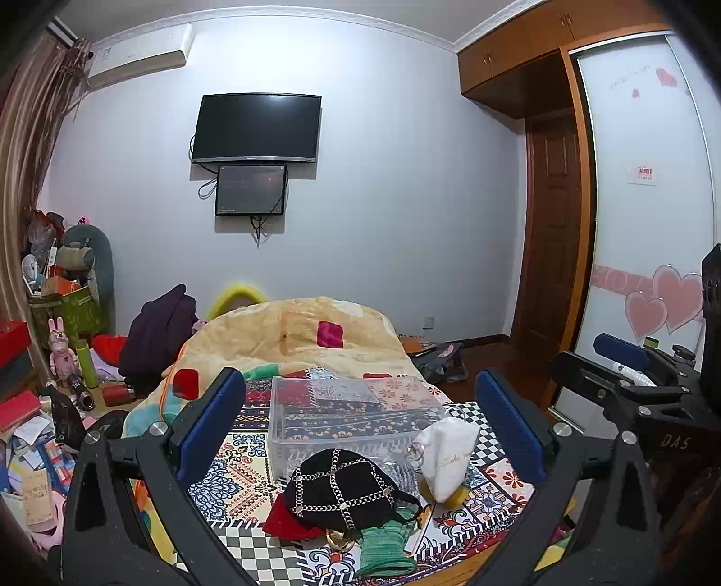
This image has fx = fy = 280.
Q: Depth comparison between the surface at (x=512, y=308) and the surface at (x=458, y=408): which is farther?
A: the surface at (x=512, y=308)
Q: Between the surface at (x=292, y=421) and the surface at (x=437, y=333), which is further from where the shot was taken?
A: the surface at (x=437, y=333)
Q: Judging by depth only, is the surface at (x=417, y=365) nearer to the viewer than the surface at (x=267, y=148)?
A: no
